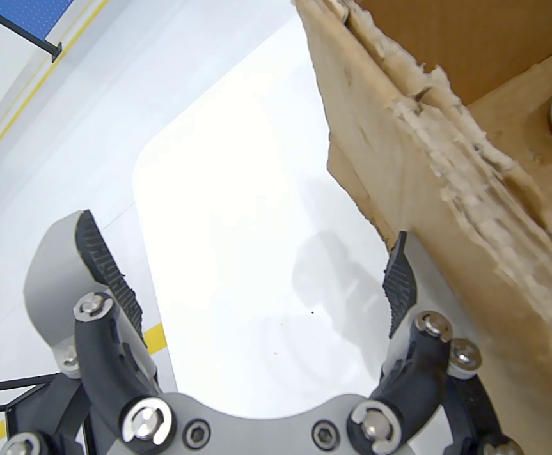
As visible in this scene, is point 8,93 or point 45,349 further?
point 8,93

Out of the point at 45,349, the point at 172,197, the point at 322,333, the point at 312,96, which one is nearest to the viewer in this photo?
the point at 322,333

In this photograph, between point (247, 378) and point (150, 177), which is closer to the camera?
point (247, 378)

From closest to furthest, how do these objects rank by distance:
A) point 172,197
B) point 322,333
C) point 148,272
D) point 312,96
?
point 322,333, point 312,96, point 172,197, point 148,272

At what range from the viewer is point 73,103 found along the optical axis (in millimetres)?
1938

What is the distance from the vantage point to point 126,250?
139.4 cm

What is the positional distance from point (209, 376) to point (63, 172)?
6.706 ft

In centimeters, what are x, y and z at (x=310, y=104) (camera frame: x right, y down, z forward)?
(3.2, -11.4, 28.4)

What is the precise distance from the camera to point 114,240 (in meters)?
1.45

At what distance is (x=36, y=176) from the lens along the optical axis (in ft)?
6.45

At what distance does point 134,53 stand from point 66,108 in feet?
2.27

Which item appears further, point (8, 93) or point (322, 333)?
point (8, 93)

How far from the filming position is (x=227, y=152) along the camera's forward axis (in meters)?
0.32

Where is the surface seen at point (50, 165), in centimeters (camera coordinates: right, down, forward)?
(-148.5, -40.7, 190.4)

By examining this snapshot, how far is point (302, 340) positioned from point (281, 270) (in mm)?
59

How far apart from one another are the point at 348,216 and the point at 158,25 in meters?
1.96

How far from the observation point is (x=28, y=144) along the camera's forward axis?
2150mm

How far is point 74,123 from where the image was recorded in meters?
1.88

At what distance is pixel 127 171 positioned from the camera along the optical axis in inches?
59.35

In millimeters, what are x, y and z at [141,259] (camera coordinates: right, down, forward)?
(-598, 144, 1332)

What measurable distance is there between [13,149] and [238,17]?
7.123ft

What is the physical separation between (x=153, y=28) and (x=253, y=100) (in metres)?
1.83

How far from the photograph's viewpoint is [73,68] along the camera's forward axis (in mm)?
2063
